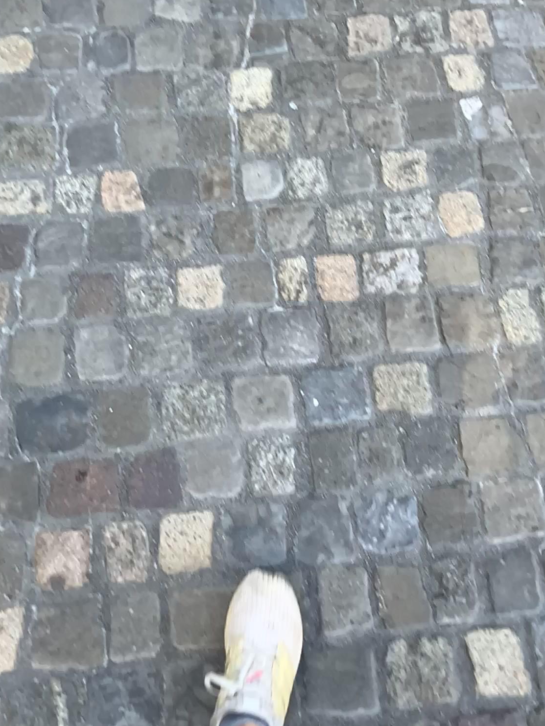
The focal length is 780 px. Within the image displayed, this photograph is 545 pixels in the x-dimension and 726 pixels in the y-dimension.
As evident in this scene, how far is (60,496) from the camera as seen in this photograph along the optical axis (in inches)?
48.0

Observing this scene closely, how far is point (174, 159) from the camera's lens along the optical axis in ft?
4.65

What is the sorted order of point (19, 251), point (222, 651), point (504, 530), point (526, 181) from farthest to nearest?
point (526, 181) → point (19, 251) → point (504, 530) → point (222, 651)

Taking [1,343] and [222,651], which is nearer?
[222,651]

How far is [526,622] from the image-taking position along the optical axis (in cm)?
120

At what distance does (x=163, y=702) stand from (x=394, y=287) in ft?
2.47

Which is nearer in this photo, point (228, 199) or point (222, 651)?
point (222, 651)

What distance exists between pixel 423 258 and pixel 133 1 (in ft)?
2.54

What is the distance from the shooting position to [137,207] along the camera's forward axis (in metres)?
1.38

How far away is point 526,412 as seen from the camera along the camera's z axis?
131 centimetres

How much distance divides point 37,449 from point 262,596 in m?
0.42

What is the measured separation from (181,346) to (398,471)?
1.34ft

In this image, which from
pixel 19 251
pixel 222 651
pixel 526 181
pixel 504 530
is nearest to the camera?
pixel 222 651

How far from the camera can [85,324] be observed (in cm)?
131

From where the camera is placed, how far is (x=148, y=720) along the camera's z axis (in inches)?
44.5

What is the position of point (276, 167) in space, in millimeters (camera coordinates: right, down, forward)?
(8, -363, 1427)

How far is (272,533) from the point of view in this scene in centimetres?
122

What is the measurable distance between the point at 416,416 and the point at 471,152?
534 mm

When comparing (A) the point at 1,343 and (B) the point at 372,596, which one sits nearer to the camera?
(B) the point at 372,596

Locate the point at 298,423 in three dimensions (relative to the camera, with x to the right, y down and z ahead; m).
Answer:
(0.04, 0.10, 1.28)

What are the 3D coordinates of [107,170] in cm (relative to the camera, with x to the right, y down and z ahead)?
(-30, -35, 140)

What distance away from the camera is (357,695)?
1.16 metres

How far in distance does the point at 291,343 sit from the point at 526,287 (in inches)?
17.1
